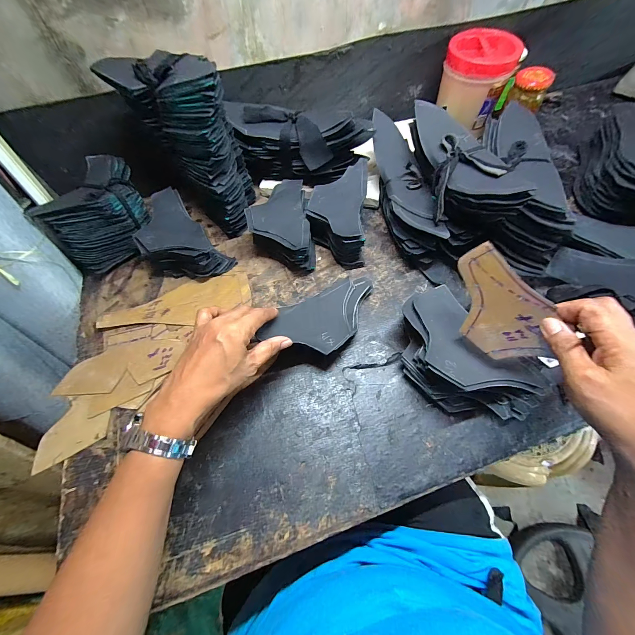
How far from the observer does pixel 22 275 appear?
39.0cm

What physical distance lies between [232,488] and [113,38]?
2.112 feet

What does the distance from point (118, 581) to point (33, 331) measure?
40.5 cm

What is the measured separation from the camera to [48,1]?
0.377m

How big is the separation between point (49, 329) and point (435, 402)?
0.575 metres

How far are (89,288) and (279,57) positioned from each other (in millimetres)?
505

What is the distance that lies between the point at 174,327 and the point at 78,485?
206 mm

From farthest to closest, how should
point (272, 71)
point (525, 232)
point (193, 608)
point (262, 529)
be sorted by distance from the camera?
1. point (193, 608)
2. point (272, 71)
3. point (525, 232)
4. point (262, 529)

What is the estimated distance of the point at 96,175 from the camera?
0.461m

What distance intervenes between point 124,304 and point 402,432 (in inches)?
17.17

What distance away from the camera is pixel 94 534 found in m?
0.208

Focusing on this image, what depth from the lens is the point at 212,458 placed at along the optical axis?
325mm

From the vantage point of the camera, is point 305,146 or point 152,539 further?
point 305,146

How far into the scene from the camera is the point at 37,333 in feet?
1.431

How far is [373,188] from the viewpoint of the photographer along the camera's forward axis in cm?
51.0

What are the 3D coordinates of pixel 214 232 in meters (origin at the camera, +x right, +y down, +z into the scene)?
(-0.184, -0.153, 0.512)

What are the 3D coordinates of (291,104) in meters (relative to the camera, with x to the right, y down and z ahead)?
(-0.049, -0.409, 0.548)

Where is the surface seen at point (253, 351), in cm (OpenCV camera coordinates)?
(-6.7, 3.6, 29.8)

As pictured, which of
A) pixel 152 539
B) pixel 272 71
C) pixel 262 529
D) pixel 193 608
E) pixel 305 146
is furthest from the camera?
pixel 193 608

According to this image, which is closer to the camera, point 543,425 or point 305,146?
point 543,425

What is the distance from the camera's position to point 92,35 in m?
0.414

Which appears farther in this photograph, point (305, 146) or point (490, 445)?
point (305, 146)

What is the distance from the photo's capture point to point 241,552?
0.281 metres
